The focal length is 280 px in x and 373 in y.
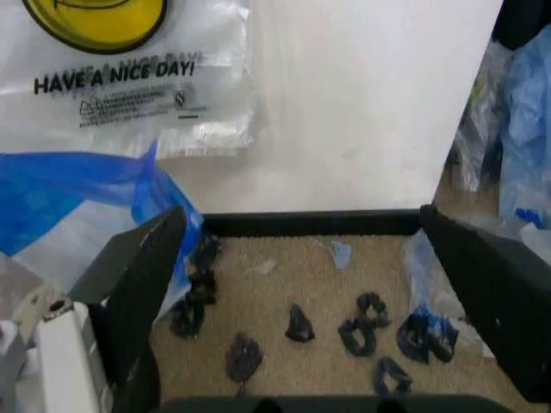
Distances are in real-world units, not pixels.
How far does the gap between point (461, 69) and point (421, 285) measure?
0.872 ft

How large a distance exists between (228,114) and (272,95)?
0.075 meters

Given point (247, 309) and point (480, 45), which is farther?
point (247, 309)

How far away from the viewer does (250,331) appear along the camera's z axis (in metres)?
0.490

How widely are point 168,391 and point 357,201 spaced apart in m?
0.423

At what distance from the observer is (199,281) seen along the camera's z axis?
1.799 feet

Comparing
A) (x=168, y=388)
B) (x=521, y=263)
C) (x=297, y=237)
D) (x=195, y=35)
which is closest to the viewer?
(x=521, y=263)

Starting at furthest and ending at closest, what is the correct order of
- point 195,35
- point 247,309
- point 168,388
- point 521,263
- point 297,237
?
1. point 297,237
2. point 247,309
3. point 168,388
4. point 195,35
5. point 521,263

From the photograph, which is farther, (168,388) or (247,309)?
(247,309)

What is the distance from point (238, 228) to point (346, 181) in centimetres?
23.0

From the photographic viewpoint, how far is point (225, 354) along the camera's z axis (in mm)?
469

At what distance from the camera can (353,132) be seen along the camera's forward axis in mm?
474

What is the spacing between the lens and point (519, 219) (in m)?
0.476

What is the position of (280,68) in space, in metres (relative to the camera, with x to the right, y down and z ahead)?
(0.010, -0.157, 0.415)

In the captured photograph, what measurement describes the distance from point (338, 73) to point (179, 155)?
260mm

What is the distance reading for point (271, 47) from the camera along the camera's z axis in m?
0.399

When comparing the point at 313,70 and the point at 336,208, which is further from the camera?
the point at 336,208

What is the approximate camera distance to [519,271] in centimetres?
7.6

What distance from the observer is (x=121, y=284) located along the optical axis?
7.3 cm

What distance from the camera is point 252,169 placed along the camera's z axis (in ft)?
1.691

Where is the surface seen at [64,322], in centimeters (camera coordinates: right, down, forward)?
(-4.7, 1.9, 6.2)

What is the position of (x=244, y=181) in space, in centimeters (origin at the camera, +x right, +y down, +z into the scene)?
(-5.5, -3.8, 53.3)

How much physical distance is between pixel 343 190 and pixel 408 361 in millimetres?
247
